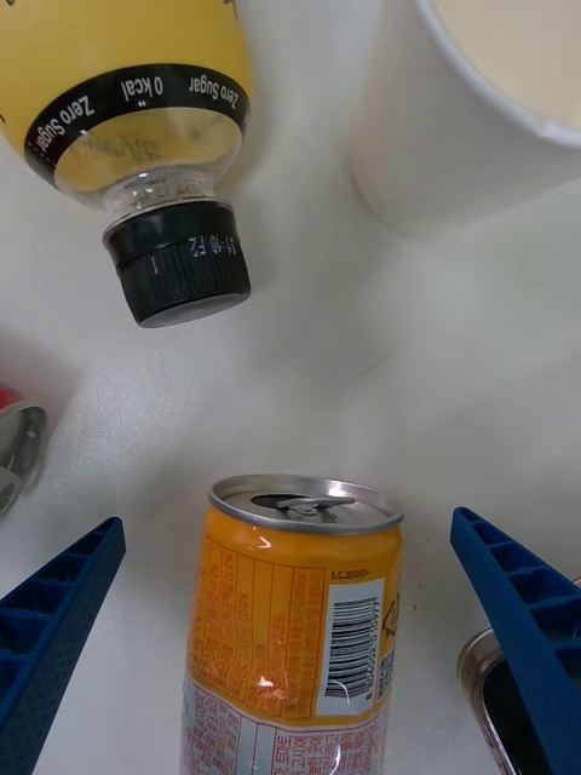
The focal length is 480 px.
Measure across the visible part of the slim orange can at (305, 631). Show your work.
True span ≈ 5.0 cm
Endpoints: (193, 620), (395, 640)
Apparent span = √((395 - 193)² + (640 - 620)²) = 203 px
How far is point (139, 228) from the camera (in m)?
0.105
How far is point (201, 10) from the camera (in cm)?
9.6
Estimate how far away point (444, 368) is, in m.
0.158
